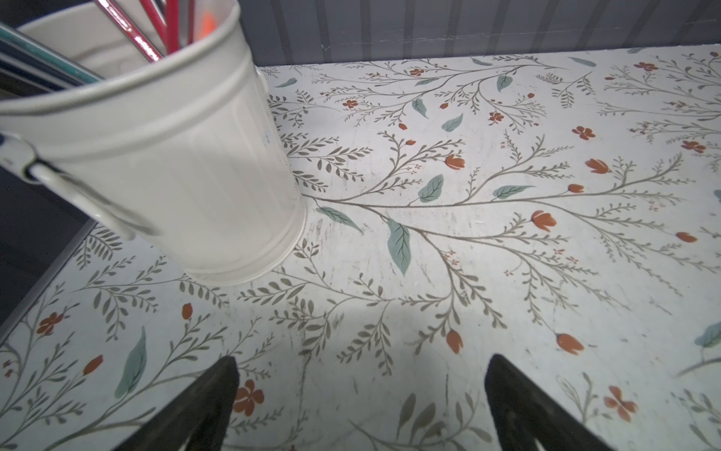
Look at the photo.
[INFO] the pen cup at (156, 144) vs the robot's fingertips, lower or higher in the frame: Higher.
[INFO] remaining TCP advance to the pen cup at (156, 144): 2.8 cm.
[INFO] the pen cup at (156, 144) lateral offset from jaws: 7.1 cm left.
